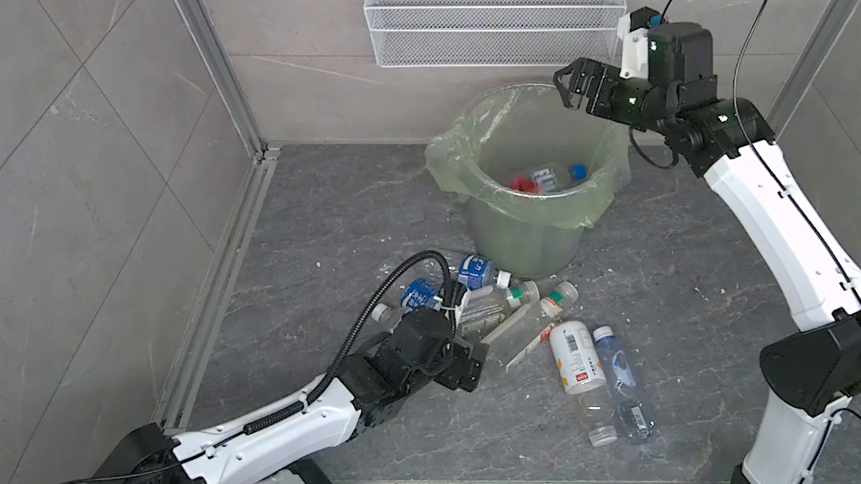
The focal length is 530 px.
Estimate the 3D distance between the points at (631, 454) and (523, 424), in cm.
16.9
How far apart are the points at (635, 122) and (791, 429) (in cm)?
37.8
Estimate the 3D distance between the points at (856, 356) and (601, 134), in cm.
50.3
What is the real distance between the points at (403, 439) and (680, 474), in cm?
42.5
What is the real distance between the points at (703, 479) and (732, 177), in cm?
52.6
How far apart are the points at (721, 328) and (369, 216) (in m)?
0.705
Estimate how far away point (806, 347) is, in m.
0.482
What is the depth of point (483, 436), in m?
0.835
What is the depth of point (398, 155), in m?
1.211
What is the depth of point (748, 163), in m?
0.524
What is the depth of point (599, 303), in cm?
98.0
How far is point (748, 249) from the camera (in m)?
1.057
